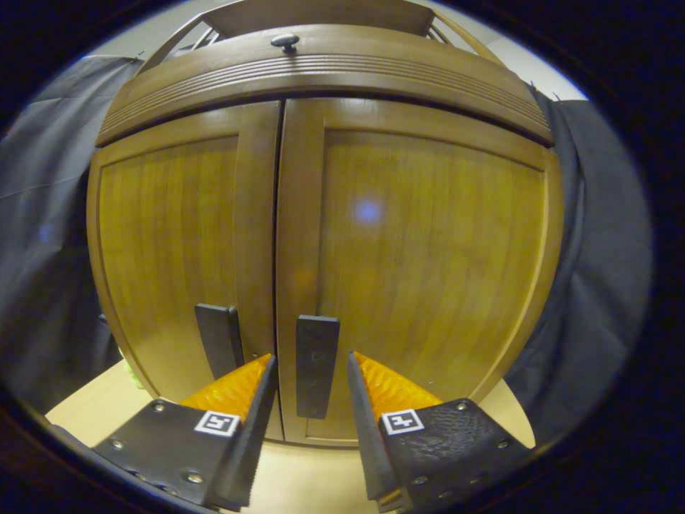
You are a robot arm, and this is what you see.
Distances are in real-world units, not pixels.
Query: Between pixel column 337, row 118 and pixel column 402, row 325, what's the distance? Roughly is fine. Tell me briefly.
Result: About 18 cm, straight-line.
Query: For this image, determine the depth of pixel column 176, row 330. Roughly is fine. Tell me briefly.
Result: Roughly 18 cm.
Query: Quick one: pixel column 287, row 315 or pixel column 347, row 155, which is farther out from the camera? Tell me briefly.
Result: It's pixel column 287, row 315.
